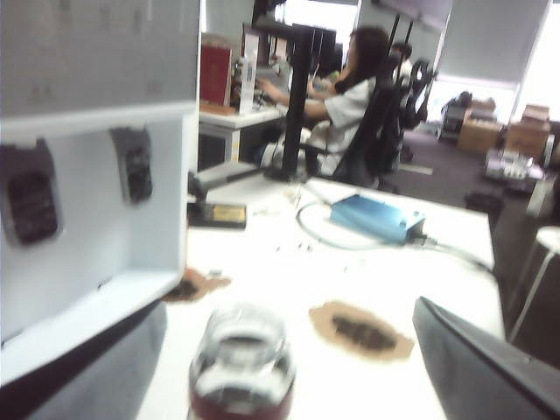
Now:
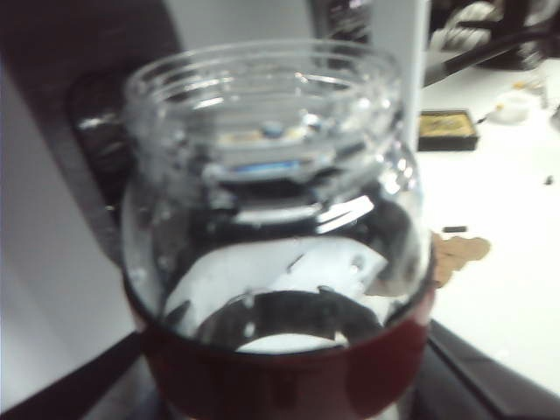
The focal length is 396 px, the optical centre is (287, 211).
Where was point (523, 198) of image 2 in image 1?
[260, 257]
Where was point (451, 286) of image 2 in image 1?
[203, 302]
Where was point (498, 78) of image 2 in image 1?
[275, 188]
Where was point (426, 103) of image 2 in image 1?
[225, 199]
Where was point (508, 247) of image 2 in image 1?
[242, 282]
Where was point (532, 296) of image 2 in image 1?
[245, 305]
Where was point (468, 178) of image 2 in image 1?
[233, 246]
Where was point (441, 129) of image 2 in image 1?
[226, 216]
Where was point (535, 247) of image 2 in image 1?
[255, 282]
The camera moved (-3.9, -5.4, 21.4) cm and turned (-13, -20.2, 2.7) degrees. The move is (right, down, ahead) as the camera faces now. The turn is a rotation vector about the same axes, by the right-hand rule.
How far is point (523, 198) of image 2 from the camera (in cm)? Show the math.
In image 1: (260, 257)
Lens distortion: small
With the camera's turn undone = (260, 257) rotated by (13, 20.2, -2.7) degrees = (403, 164)
Disparity in x = 403 - 523 = -120 px
Pixels from centre = 403 - 287 = 116 px
Depth = (focal length * move right - pixels from centre * move ahead) / disparity = (396 * (-3.9) - 116 * 21.4) / (-120) = (-1544.4 - 2482.4) / (-120) = -4026.8 / (-120) = 33.6 cm
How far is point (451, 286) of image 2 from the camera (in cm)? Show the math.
In image 1: (203, 302)
Lens distortion: small
With the camera's turn undone = (203, 302) rotated by (13, 20.2, -2.7) degrees = (347, 210)
Disparity in x = 347 - 451 = -104 px
Pixels from centre = 347 - 287 = 60 px
Depth = (focal length * move right - pixels from centre * move ahead) / disparity = (396 * (-3.9) - 60 * 21.4) / (-104) = (-1544.4 - 1284) / (-104) = -2828.4 / (-104) = 27.2 cm
